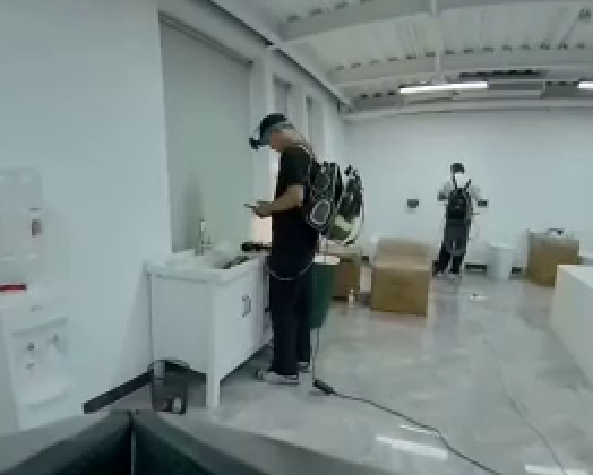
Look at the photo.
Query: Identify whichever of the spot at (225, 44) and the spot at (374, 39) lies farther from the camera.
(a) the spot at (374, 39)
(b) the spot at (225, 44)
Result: (a) the spot at (374, 39)
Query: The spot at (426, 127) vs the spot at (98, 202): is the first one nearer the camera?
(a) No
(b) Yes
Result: (a) No
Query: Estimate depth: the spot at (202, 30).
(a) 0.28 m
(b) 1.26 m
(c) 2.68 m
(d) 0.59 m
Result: (c) 2.68 m
